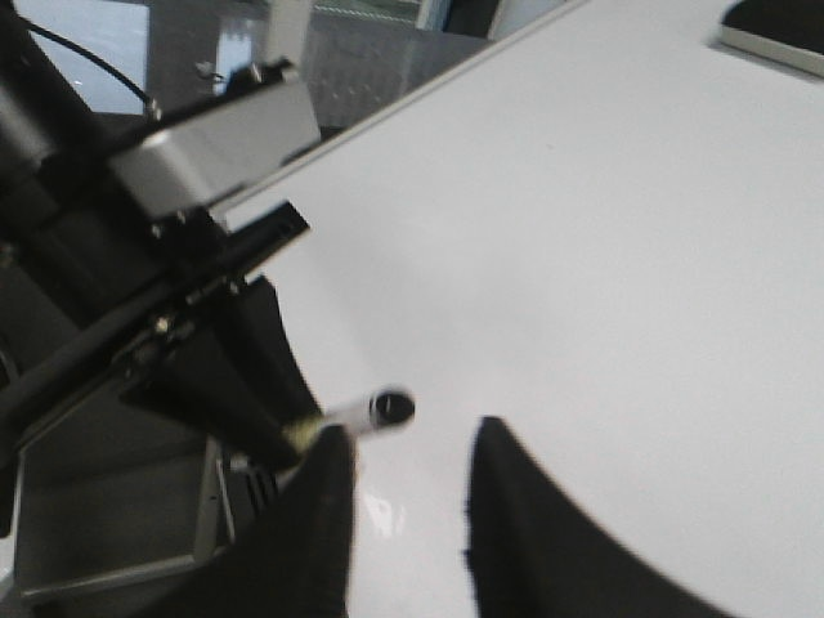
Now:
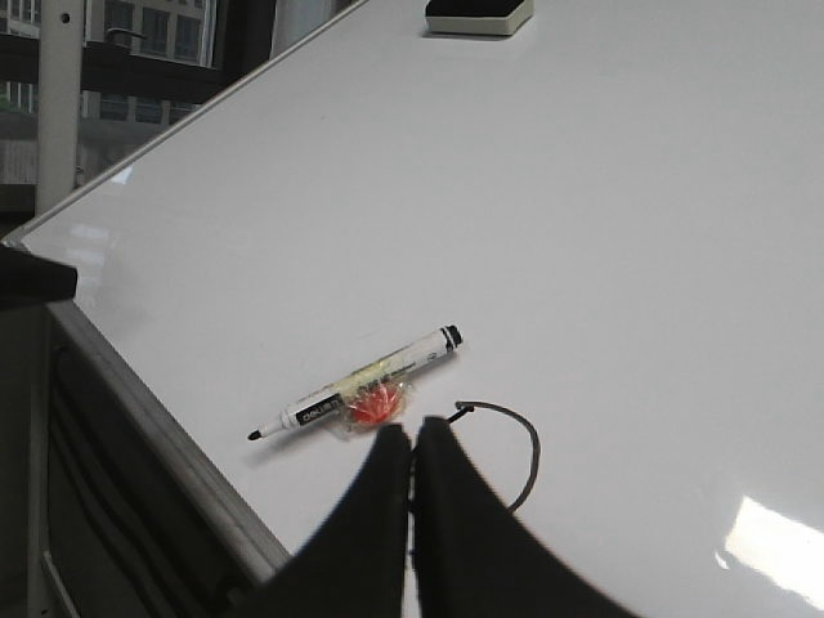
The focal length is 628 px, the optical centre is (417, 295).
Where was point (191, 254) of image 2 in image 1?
[375, 307]
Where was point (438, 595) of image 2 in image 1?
on the gripper
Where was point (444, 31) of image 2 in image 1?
[737, 46]
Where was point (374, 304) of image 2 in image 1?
[557, 473]
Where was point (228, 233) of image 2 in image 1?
[416, 292]
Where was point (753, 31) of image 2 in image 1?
out of view
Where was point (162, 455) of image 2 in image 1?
hidden
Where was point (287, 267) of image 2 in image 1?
[470, 369]
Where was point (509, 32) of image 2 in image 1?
out of view
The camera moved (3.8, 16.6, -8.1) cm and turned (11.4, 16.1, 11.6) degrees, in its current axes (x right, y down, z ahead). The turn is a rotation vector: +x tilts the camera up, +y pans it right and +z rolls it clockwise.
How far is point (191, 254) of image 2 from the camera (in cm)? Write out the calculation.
In image 1: (375, 307)
Lens distortion: small
Corrected for the turn = (375, 307) rotated by (-11.4, -16.1, -11.6) degrees = (203, 467)
Disparity in y = 467 - 254 = 213 px
Pixels from centre = 467 - 295 = 172 px
Depth = (focal length * move down - pixels from centre * move ahead) / disparity = (628 * 16.6 - 172 * (-8.1)) / 213 = (10424.8 - (-1393.2)) / 213 = 11818 / 213 = 55.5 cm
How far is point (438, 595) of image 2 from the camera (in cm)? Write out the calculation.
In image 1: it moves with the camera, so can't triangulate
Estimated depth ≈ 7.2 cm
